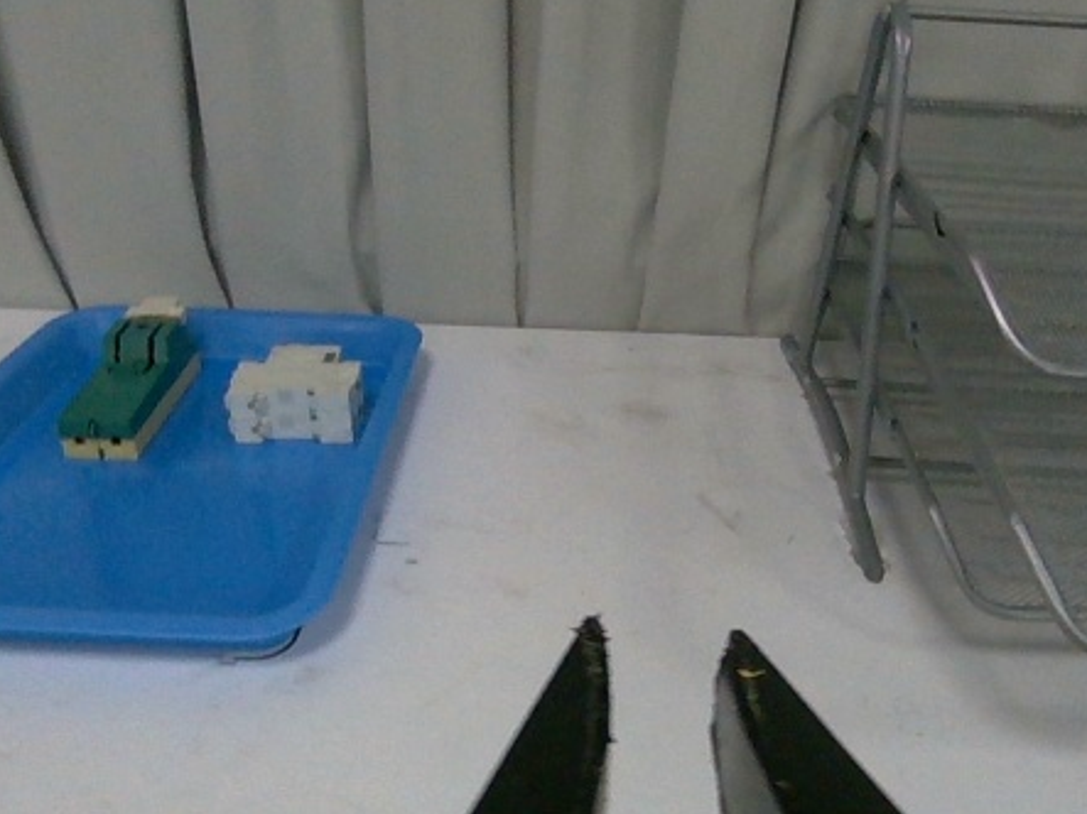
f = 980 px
1. Teleop here, how wide is the white terminal block seen at [293, 395] so I can set the jaws? I need it in centimetres. No need to be exact.
Approximately 8 cm
2. Determine the physical width of the green-and-cream block seen at [119, 381]. I need it in centimetres. No need to be exact.
Approximately 5 cm
3. Tell me the distance from the viewpoint to the rack seen at [882, 310]. I need it in centimetres. No need to be exact.
Approximately 52 cm
4. Estimate the distance between the camera and the white terminal block seen at [293, 395]. I need it in centimetres. No need to be exact.
Approximately 59 cm
